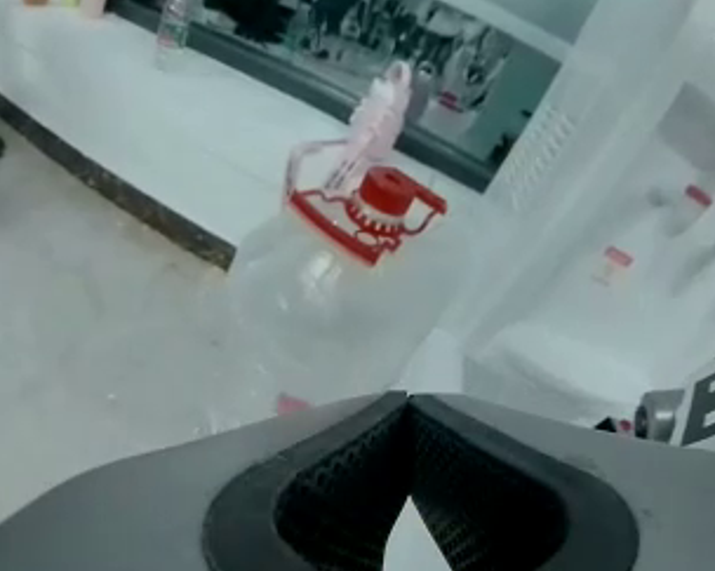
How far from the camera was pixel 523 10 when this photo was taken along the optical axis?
62.2cm

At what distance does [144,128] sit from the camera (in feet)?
2.34

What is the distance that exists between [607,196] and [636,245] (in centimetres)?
9.1

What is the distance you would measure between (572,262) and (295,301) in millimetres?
284

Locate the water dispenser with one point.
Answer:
[687, 172]

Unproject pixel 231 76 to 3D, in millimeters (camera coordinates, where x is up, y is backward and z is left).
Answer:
(532, -811, 343)

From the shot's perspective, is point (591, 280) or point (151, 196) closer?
point (591, 280)

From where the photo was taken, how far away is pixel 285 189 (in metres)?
0.68

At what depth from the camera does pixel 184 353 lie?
687 millimetres

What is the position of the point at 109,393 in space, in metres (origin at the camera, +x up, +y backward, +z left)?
(-0.202, -0.576, 0.435)

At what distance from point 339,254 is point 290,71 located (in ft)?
2.55

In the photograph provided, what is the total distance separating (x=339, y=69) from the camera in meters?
0.93

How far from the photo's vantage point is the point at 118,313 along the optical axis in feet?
2.23

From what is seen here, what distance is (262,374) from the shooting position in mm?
445

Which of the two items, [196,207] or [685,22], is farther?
[196,207]

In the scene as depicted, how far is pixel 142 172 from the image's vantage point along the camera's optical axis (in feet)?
2.56

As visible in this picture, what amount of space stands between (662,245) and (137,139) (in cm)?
99.2

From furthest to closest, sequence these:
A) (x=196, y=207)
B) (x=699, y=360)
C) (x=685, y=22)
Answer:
1. (x=196, y=207)
2. (x=699, y=360)
3. (x=685, y=22)
